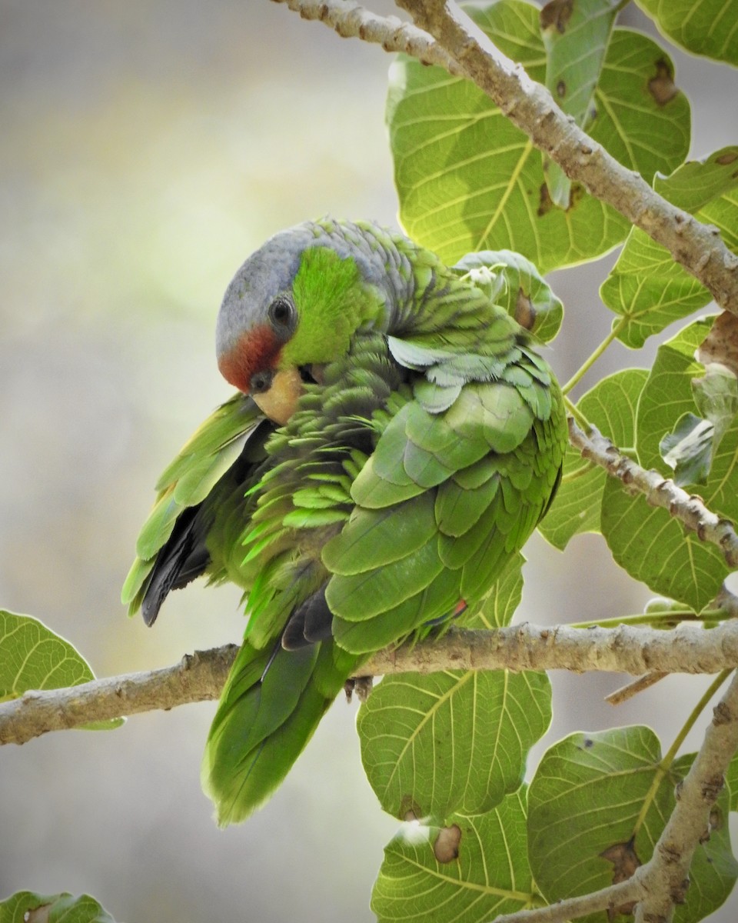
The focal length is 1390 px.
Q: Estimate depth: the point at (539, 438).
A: Around 50 centimetres.
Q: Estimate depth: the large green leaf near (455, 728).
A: Around 59 centimetres.
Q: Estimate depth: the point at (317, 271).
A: Around 52 centimetres.
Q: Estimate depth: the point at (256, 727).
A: Around 44 centimetres.
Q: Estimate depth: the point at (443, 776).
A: Around 58 centimetres.
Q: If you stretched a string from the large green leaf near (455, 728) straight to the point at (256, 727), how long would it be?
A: ~17 centimetres
